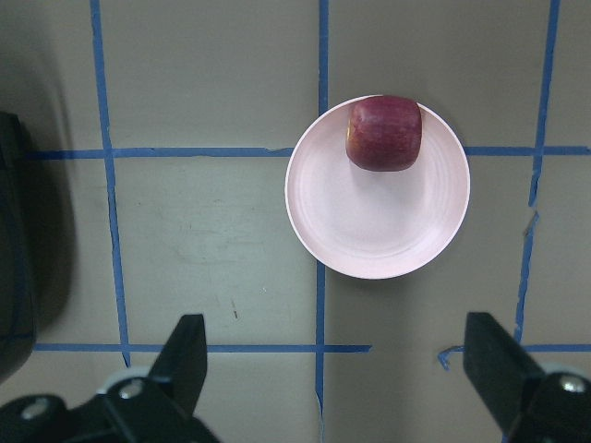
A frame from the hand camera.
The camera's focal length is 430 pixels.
Q: sideways and vertical correction to aim the gripper at the apple? (Unit: inches)
A: 2.2 inches to the right, then 2.8 inches up.
Q: Need depth of the apple from the camera. (Unit: inches)
A: 15.5 inches.
